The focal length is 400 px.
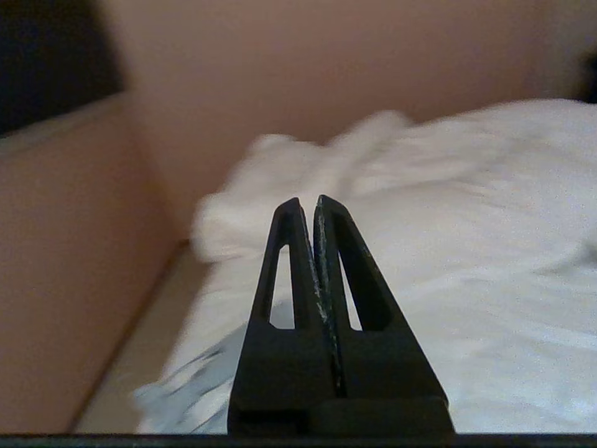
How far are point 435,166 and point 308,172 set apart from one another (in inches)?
17.14

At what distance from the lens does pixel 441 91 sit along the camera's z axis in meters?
2.284

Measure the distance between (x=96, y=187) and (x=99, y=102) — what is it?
0.442m

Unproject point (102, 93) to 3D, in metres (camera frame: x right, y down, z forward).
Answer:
(-0.995, -0.662, 2.006)

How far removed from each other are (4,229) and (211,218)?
31.36 inches

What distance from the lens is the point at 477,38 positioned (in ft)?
7.063

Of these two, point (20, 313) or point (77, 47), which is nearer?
point (20, 313)

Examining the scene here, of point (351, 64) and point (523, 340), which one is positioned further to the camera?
point (351, 64)

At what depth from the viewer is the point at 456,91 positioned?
2.284 metres

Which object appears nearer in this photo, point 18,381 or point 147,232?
point 18,381

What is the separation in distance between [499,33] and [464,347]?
192.7cm

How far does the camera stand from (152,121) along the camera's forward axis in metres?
2.386

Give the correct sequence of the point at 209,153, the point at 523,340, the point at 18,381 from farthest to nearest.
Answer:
the point at 209,153
the point at 18,381
the point at 523,340

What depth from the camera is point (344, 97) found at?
2304 millimetres

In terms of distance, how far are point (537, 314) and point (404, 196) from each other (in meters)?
0.430

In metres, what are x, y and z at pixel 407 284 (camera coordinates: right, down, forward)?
(0.269, 0.150, 1.024)

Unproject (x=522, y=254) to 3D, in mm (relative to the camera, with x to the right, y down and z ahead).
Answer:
(543, 73, 1002)

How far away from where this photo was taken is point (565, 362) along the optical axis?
0.771 metres

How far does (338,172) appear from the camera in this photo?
1333 mm

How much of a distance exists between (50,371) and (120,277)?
0.594m

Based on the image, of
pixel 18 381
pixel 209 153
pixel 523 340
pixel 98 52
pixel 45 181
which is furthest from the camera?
pixel 209 153

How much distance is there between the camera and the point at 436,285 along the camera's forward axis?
1021mm

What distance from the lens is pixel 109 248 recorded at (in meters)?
1.959
